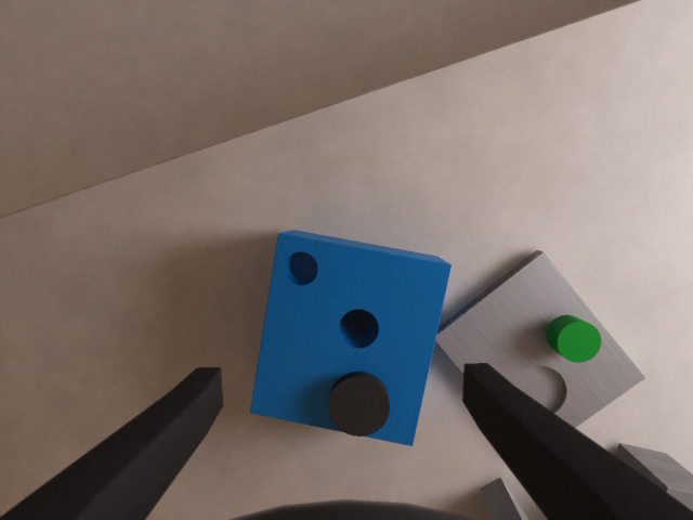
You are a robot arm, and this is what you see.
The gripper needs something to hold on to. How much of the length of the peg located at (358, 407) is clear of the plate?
1.0 cm
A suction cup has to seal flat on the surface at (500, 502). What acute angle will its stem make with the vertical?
90°
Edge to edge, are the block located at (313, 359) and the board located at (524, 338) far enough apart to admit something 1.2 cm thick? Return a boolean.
false
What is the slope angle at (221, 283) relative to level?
0°
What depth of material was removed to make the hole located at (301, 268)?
1.7 cm
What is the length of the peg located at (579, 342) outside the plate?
1.8 cm
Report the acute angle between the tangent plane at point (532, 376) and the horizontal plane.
0°
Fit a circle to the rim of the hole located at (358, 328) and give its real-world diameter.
2.7 cm
